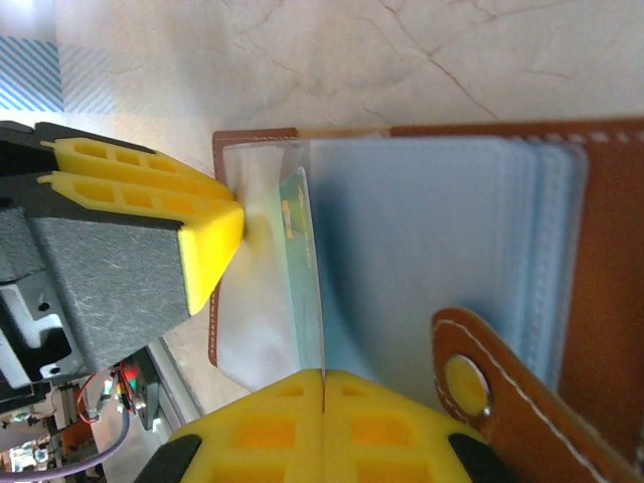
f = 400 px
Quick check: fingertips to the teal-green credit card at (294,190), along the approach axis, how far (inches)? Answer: 1.3 inches more.
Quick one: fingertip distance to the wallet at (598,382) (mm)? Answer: About 55 millimeters from the wallet at (598,382).
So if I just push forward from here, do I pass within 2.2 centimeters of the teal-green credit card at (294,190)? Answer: no
